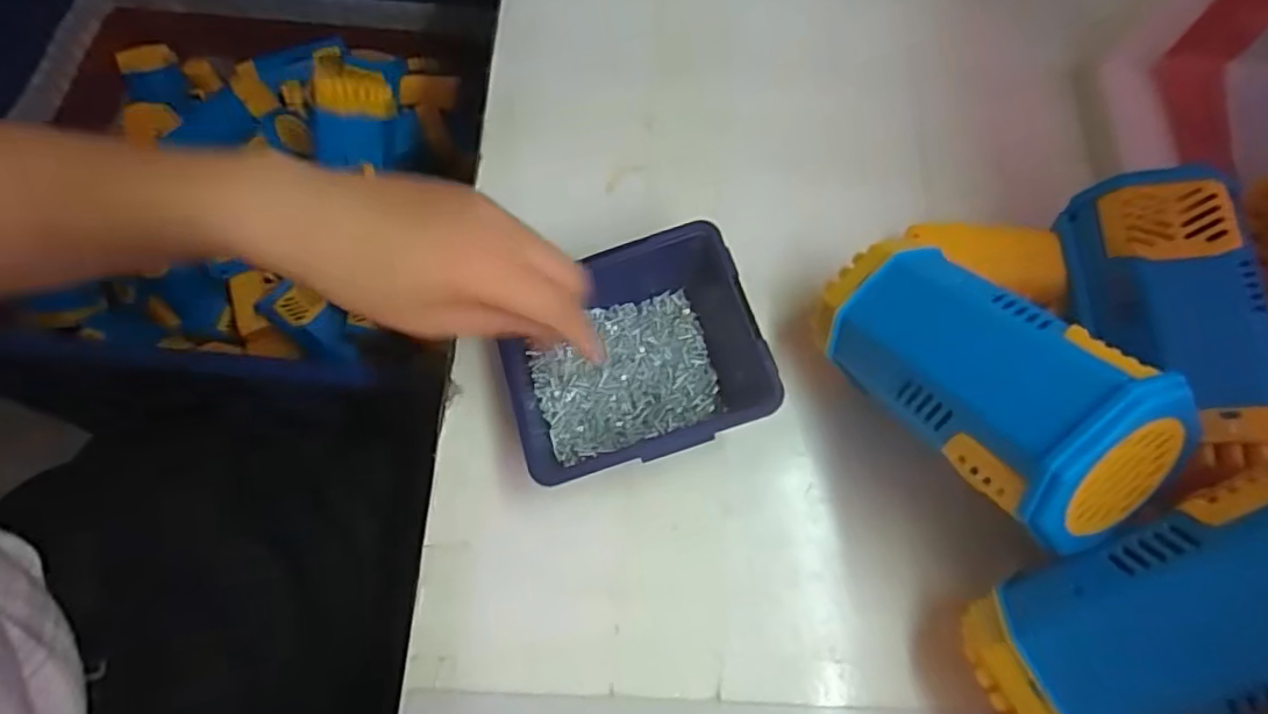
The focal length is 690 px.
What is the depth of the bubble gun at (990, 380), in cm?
30.1
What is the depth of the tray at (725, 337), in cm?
35.8
